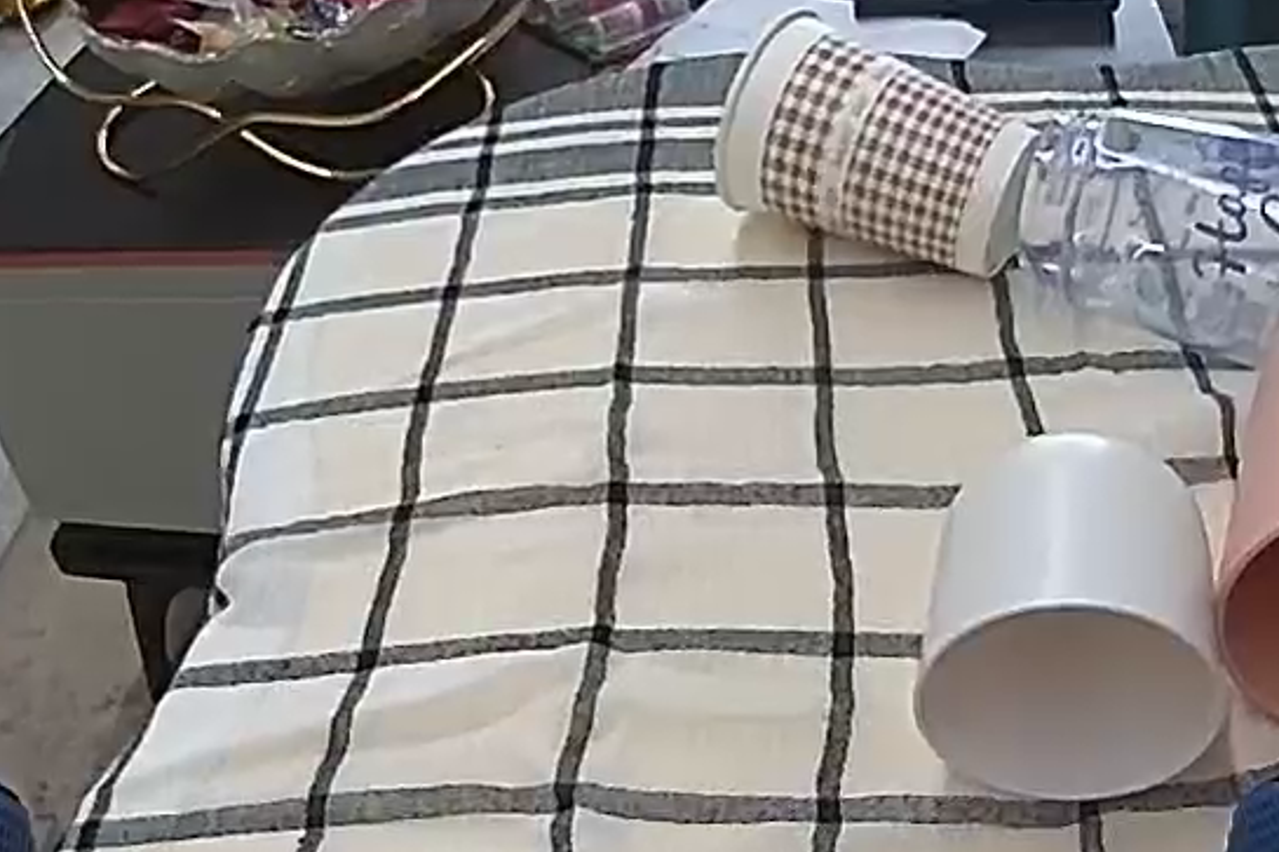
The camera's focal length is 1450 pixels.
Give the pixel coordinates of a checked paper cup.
(869, 174)
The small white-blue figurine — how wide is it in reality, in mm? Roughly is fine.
can't see any small white-blue figurine
